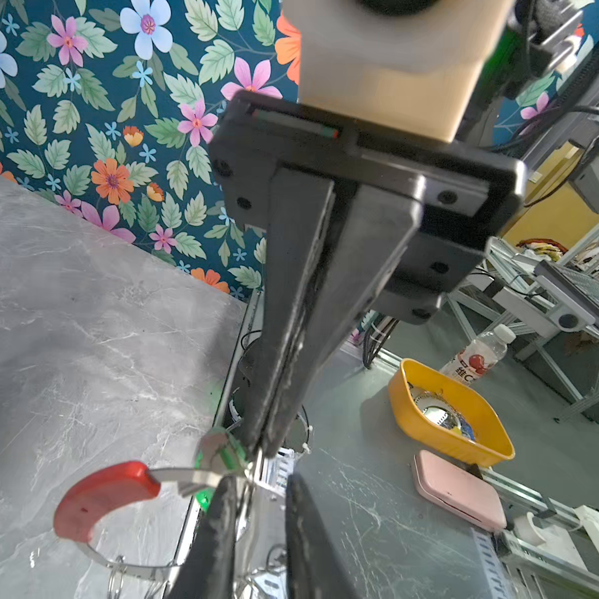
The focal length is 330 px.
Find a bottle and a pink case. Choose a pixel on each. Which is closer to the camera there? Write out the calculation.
Bottle: at (481, 354), depth ≈ 75.5 cm
Pink case: at (448, 485), depth ≈ 55.9 cm
Depths: 55.9 < 75.5
Closer: pink case
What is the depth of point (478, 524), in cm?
55.7
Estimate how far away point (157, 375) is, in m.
0.495
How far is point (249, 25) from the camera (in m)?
0.525
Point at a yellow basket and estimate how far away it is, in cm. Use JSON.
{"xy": [491, 450], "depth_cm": 61.5}
